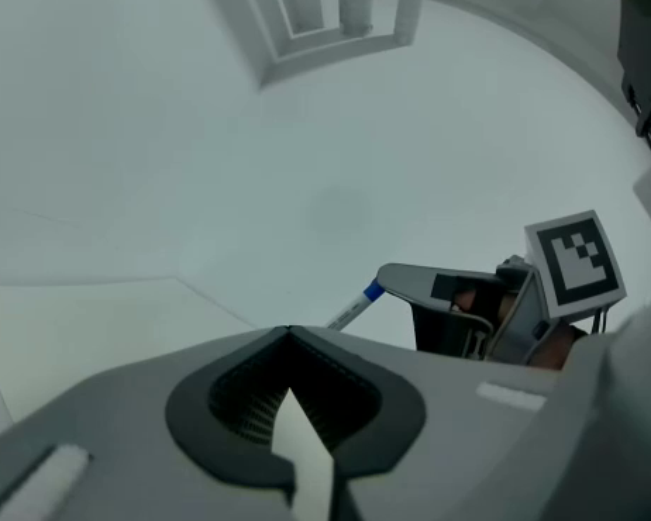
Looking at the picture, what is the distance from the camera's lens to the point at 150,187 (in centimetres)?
42.9

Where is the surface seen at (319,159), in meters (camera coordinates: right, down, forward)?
(-0.015, -0.331, 0.650)

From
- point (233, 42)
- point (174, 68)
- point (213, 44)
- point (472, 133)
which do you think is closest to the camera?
point (174, 68)

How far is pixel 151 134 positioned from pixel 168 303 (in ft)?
1.523

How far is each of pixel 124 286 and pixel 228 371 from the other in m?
0.630

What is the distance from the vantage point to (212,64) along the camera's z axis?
0.404 metres

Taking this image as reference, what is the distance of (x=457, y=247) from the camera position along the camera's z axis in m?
0.621

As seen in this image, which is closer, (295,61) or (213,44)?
(213,44)

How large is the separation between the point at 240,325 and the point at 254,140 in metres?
0.649

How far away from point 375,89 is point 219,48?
0.561 metres

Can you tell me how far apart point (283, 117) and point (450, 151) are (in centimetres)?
59.9

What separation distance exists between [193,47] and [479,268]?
1047mm

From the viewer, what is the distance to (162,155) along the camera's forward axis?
42.2 cm

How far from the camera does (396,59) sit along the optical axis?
627mm

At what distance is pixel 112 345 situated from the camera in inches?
10.60

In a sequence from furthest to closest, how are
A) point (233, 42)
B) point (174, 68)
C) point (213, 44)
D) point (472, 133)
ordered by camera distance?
point (472, 133), point (233, 42), point (213, 44), point (174, 68)

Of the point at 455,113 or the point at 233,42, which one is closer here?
the point at 233,42

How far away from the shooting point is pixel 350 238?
64.5cm

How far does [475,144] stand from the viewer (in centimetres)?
61.1

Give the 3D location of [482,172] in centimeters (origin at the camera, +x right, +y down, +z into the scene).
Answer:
(54.1, -27.4, 61.1)

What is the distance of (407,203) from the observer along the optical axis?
2.072 feet

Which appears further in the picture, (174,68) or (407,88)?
(407,88)

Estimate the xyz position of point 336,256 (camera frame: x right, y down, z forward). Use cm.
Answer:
(3.2, -1.0, 64.8)
